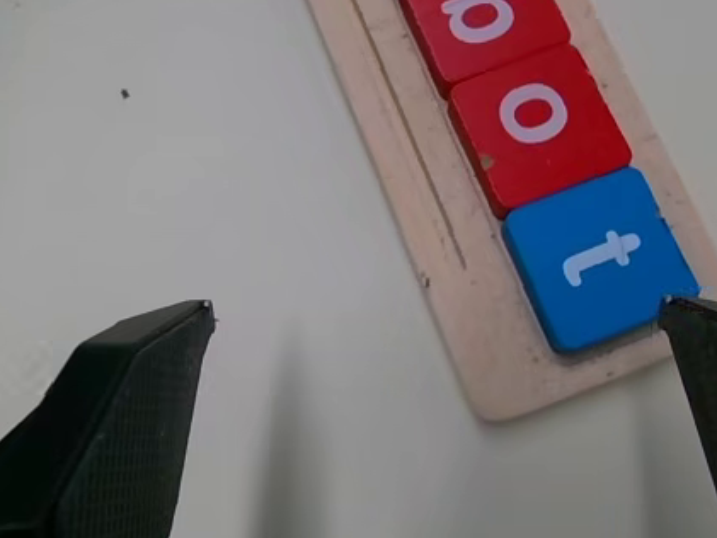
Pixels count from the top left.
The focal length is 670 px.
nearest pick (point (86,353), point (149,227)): point (86,353)
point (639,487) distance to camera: 12.8 centimeters
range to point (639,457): 12.9 centimeters
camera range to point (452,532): 12.9 centimeters
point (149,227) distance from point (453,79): 7.3 centimeters
